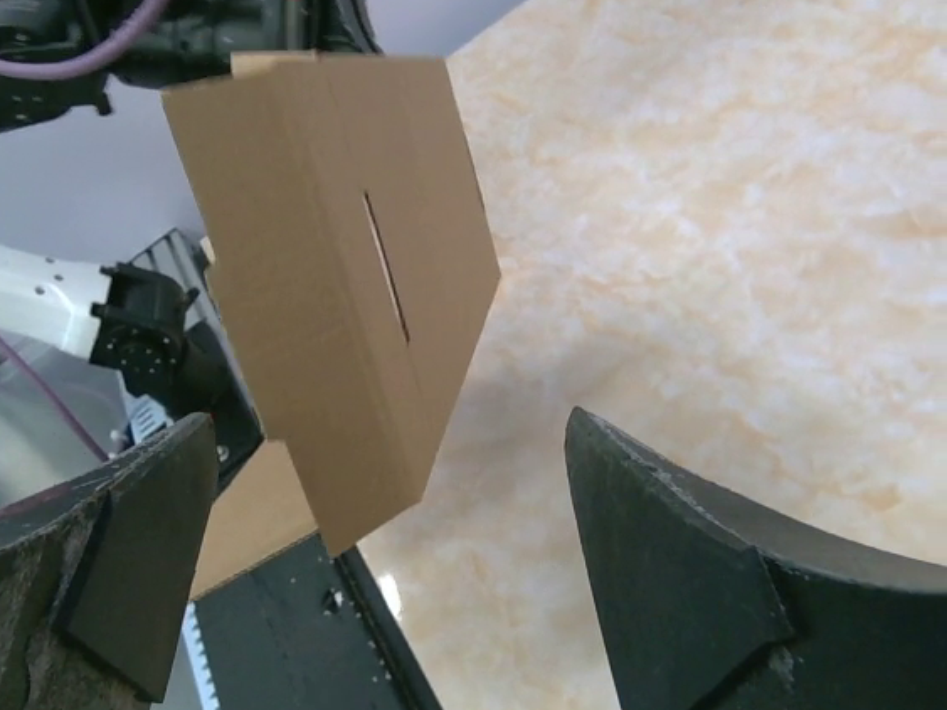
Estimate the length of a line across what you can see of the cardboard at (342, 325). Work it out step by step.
Real span ≈ 13.8 cm
Endpoints: (321, 58), (359, 538)
Span in pixels = √((359 − 321)² + (538 − 58)²) = 482 px
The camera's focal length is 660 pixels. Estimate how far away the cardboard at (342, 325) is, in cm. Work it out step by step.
Depth = focal length × real span / span in pixels = 660 × 13.8 / 482 = 18.9 cm
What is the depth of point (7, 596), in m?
0.07
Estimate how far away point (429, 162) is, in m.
0.28
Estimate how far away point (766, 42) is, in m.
0.62
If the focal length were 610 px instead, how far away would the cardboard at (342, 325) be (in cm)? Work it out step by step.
Depth = focal length × real span / span in pixels = 610 × 13.8 / 482 = 17.5 cm
